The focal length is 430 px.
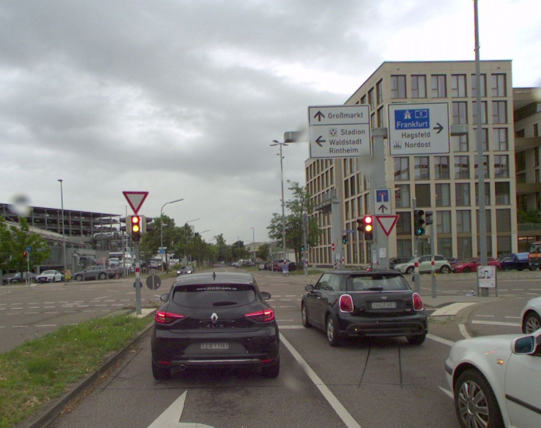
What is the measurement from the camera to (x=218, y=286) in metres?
5.70

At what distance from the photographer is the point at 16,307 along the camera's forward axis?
56.4 ft

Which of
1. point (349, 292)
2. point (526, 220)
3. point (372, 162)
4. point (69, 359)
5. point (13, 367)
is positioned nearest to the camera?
point (13, 367)

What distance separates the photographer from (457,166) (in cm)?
6156

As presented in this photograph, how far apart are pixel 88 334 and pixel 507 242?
63257 millimetres

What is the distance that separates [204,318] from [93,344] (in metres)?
3.16

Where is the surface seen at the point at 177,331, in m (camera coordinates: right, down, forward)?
(-1.21, 1.47, 5.27)

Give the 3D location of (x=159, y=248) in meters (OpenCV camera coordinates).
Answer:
(-14.98, 4.52, 55.81)

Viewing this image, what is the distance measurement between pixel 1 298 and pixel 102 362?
21052 mm

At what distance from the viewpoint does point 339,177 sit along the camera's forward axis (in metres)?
80.0

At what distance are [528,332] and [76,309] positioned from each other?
15.7 metres

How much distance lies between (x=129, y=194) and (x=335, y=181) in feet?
224

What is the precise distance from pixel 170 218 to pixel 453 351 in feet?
175

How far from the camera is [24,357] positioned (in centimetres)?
599

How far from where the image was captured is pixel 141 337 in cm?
861

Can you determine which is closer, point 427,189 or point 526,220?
point 427,189

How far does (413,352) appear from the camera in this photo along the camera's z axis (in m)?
7.33

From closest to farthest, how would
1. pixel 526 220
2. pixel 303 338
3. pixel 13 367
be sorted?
pixel 13 367, pixel 303 338, pixel 526 220

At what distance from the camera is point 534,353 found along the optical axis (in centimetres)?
321

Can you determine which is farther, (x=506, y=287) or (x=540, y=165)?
(x=540, y=165)

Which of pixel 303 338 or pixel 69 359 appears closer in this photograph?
pixel 69 359

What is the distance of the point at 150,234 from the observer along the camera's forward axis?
183ft

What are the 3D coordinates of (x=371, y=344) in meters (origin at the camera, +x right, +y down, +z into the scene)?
(1.81, 2.41, 8.18)
